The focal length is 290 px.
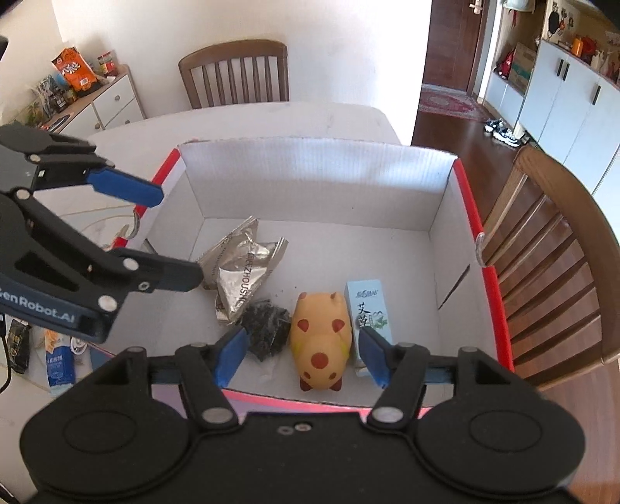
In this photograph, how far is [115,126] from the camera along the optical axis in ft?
3.080

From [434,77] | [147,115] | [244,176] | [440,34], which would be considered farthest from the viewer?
[434,77]

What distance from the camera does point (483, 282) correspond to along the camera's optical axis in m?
0.169

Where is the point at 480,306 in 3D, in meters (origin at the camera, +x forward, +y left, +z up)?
(0.170, -0.121, -0.029)

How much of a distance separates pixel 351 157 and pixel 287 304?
0.496ft

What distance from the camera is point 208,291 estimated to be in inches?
11.31

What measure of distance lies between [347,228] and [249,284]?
0.442 feet

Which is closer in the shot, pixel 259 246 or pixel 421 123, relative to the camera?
pixel 259 246

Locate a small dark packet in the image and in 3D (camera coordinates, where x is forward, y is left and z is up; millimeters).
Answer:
(267, 330), at (233, 29, -53)

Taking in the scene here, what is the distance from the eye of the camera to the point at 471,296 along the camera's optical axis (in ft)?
0.614

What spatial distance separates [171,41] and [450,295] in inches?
52.25

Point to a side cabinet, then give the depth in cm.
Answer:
(112, 105), 88.3 cm

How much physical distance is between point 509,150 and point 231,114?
222.9 centimetres

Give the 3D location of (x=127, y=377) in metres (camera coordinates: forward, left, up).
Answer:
(0.071, 0.053, -0.034)

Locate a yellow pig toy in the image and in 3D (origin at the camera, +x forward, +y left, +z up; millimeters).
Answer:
(320, 337), at (204, -12, -52)

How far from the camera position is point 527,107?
1492mm

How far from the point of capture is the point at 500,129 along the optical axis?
1744 millimetres

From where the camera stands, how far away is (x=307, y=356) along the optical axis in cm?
20.0

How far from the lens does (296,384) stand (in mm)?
232

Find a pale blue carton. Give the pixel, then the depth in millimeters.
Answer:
[366,306], 233 millimeters

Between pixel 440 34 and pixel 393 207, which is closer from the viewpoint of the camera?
pixel 393 207

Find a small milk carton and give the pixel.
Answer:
(58, 365)
